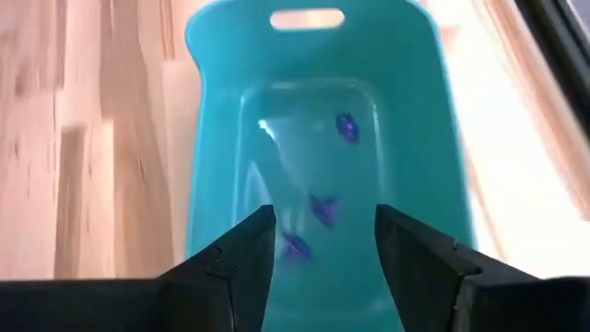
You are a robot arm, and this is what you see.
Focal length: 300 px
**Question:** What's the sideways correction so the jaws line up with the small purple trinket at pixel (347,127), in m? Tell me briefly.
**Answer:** For the small purple trinket at pixel (347,127): 0.025m to the right.

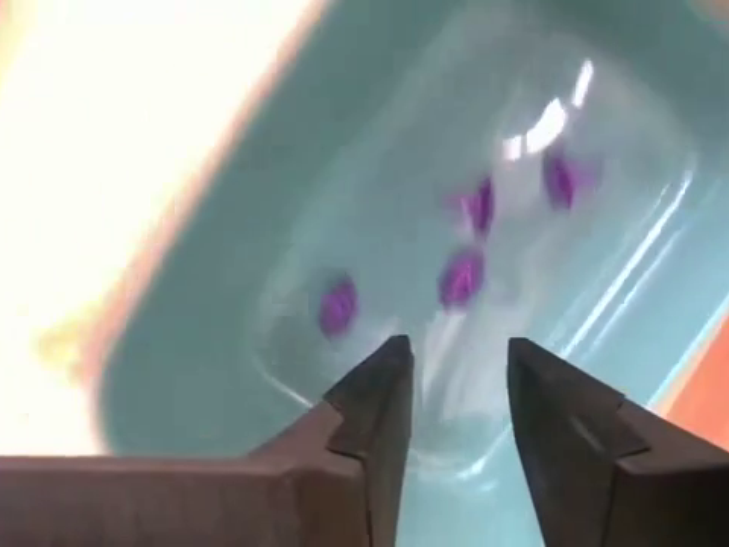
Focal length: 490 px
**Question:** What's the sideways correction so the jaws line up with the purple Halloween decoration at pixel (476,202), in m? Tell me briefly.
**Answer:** For the purple Halloween decoration at pixel (476,202): 0.010m to the right.

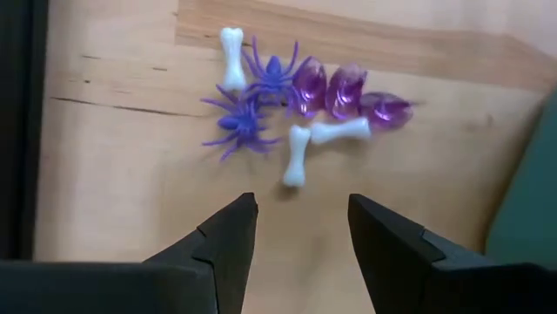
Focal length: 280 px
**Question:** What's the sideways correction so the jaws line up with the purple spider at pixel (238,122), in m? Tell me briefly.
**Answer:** For the purple spider at pixel (238,122): 0.028m to the left.

